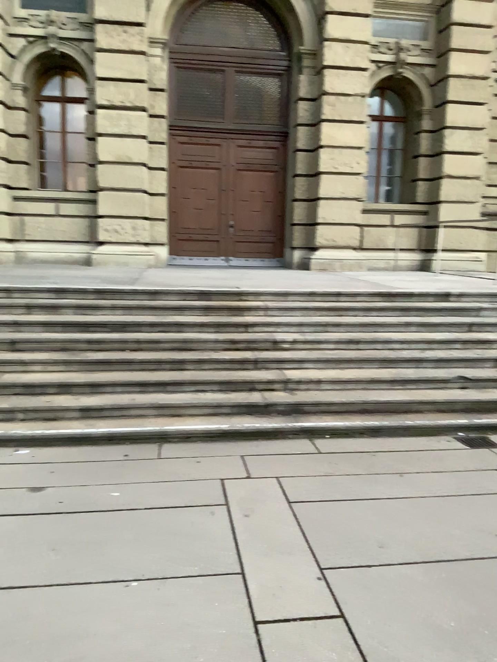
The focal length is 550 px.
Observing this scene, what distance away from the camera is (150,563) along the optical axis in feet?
9.09

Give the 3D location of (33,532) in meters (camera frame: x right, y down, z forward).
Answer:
(-1.19, 1.16, 3.05)

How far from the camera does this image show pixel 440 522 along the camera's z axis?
3.27m

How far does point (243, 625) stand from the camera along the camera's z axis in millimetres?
2334

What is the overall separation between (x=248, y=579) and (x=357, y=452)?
195 centimetres

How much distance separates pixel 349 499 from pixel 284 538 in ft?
2.25

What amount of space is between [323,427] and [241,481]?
1325mm

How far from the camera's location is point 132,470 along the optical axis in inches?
155

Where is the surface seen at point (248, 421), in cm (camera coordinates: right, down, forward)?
(1, 87, 491)

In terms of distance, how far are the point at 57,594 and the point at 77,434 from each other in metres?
2.19

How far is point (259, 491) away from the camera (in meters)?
3.64

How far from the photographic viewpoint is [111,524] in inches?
124

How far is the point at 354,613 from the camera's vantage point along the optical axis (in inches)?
95.7

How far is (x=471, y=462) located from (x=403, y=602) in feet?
6.45

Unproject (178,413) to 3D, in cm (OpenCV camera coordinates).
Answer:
(-62, 81, 495)

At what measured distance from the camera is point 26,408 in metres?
4.78

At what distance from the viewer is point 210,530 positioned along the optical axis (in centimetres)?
312
